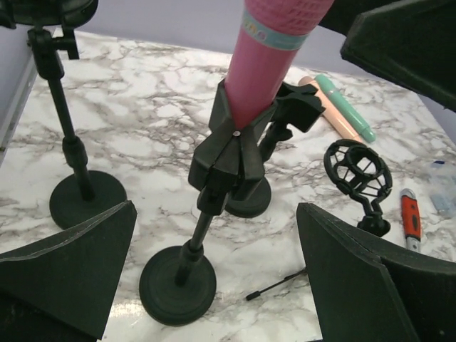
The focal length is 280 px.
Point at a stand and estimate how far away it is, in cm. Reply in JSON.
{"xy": [178, 283], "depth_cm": 38.5}
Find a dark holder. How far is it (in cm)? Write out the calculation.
Position in the image: (353, 178)
Edge pixels: (339, 139), (390, 227)
Size in the image = √((390 − 339)² + (227 − 139)²) = 102 px
Physical size ≈ 13.4 cm
Depth = focal length × physical size / size in the image = 280 × 13.4 / 102 = 36.8 cm
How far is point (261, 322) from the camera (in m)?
0.40
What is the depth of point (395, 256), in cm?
7.6
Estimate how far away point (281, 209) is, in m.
0.53
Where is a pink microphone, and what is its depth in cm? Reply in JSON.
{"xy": [276, 26], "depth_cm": 13.1}
